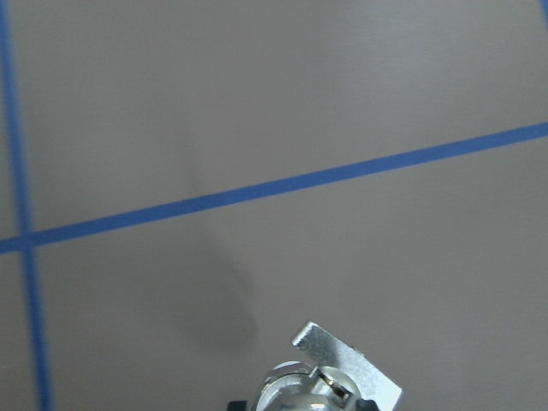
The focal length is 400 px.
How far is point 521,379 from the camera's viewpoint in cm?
27.6

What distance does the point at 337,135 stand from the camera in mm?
289

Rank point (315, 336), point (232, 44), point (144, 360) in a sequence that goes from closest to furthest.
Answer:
1. point (315, 336)
2. point (144, 360)
3. point (232, 44)

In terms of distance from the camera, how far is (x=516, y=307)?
11.05 inches

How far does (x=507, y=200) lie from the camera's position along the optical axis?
28.5 cm

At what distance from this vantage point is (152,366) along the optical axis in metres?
0.273

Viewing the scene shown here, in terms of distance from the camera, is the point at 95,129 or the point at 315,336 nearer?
the point at 315,336

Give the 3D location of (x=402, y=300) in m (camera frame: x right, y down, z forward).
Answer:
(0.090, 0.066, 0.281)

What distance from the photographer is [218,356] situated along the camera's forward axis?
27.5 centimetres

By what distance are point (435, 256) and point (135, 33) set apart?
27.2cm

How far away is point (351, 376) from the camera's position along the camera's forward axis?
0.611 ft

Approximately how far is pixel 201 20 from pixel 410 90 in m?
0.163

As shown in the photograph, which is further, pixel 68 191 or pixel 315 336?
pixel 68 191

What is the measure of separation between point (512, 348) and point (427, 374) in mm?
64

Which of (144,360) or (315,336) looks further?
(144,360)

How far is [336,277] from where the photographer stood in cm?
28.1

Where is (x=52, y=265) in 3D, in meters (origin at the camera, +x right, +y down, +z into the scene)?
(-0.156, 0.041, 0.280)

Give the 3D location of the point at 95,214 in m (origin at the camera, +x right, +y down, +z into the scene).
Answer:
(-0.127, 0.005, 0.283)

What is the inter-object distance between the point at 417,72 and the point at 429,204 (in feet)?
0.320

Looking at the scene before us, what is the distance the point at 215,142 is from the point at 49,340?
18.1 cm

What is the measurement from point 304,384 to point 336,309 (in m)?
0.101

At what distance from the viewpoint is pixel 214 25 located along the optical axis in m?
0.295

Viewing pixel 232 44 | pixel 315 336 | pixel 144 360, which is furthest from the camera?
pixel 232 44
